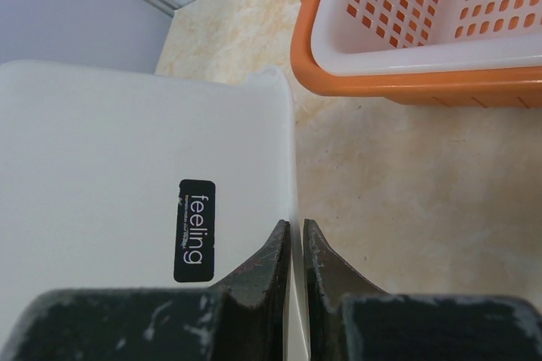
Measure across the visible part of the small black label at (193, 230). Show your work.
True size ≈ 1.7 cm
Opposite edges: (176, 230), (214, 231)
Apparent size = √((214 − 176)² + (231 − 230)²) = 38 px
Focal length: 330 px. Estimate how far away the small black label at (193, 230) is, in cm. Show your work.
Distance from the camera = focal length × true size / apparent size = 330 × 1.7 / 38 = 14.8 cm
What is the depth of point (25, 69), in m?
0.165
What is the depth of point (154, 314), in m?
0.033
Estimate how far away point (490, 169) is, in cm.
22.7
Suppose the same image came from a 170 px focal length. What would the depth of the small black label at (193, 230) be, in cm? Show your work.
Distance from the camera = focal length × true size / apparent size = 170 × 1.7 / 38 = 7.6 cm
